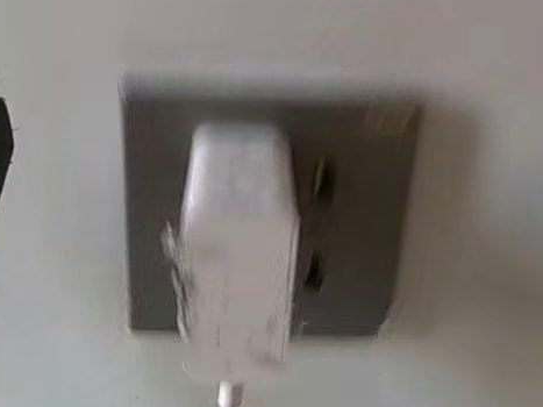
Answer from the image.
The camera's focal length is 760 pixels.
depth reading for point [488, 166]	23.8 cm
estimated depth of point [424, 328]	26.5 cm
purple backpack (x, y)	no purple backpack visible
wall socket (x, y)	[368, 216]
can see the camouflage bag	no
